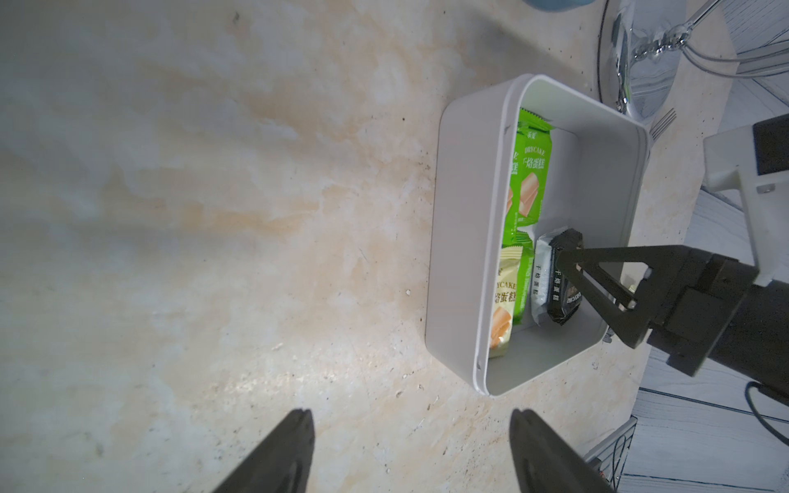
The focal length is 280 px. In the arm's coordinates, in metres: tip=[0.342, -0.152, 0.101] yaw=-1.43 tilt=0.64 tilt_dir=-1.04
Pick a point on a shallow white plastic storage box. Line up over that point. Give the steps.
Shallow white plastic storage box: pixel (598, 155)
Going straight down, the gripper lands at: (318, 317)
Error right in the image ≈ 0.247 m
Error up in the image ≈ 0.093 m
Image right, in the arm's axes = (cos(yaw), sin(yaw)) = (cos(-1.43), sin(-1.43)) = (0.140, -0.990)
Image up, in the arm's axes = (-sin(yaw), cos(yaw)) = (0.990, 0.140)
Move = error right * image right + error up * image up = 0.247 * (0.140, -0.990) + 0.093 * (0.990, 0.140) = (0.127, -0.232) m
Goal = tip + move = (0.342, -0.152) + (0.127, -0.232) = (0.469, -0.384) m
Length of the move = sqrt(0.127^2 + (-0.232)^2) = 0.264 m
Lined up before moving (within 0.02 m)? 0.264 >= 0.02, so no
